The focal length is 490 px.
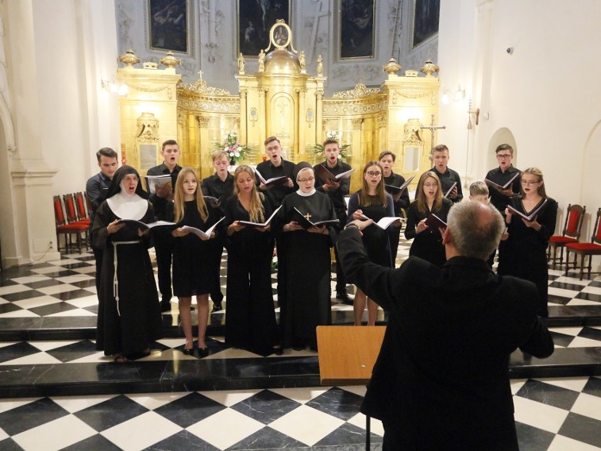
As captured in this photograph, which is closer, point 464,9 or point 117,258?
point 117,258

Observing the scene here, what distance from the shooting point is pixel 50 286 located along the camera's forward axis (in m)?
6.67

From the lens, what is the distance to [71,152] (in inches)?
400

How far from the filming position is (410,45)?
1674cm

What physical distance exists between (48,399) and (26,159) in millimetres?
5304

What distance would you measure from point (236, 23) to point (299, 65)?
4.72 meters

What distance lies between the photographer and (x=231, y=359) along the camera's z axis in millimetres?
4434

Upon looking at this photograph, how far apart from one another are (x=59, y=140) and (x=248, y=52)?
9537 mm

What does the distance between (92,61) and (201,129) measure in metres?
4.13

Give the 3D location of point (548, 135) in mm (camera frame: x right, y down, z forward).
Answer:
(4393, -1593, 8539)

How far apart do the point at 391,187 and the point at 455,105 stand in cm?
852

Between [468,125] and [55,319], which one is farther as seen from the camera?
[468,125]

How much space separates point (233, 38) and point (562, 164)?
12673 millimetres

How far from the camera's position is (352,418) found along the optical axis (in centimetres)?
356

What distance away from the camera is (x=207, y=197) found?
445cm

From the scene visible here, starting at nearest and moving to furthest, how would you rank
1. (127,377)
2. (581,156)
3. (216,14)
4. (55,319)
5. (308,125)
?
1. (127,377)
2. (55,319)
3. (581,156)
4. (308,125)
5. (216,14)

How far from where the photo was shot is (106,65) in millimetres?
11951

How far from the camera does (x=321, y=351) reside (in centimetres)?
254

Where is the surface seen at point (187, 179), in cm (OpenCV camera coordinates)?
(-97, -40, 423)

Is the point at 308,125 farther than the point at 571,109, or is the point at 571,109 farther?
the point at 308,125

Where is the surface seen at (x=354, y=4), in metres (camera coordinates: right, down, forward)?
(1.93, -7.91, 17.44)

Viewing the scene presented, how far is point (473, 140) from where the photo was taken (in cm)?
1131

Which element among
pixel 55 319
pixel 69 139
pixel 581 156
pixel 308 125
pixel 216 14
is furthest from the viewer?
pixel 216 14
